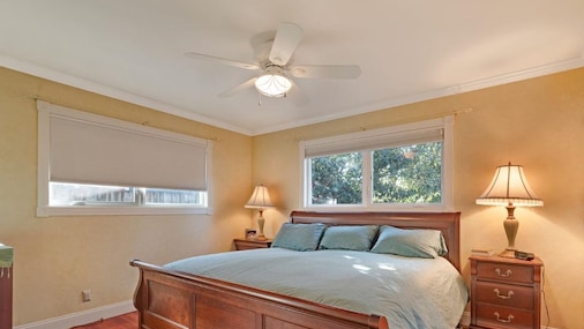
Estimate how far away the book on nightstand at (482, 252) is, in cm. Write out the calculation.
Edge pixels: (471, 252), (494, 253)
Physical size ≈ 22.1 cm
Size in the image = √((494 − 471)² + (253 − 252)²) = 23 px
Focal length ≈ 310 px
Distance from the camera = focal length × physical size ÷ size in the image = 310 × 22.1 ÷ 23 = 297.9 cm
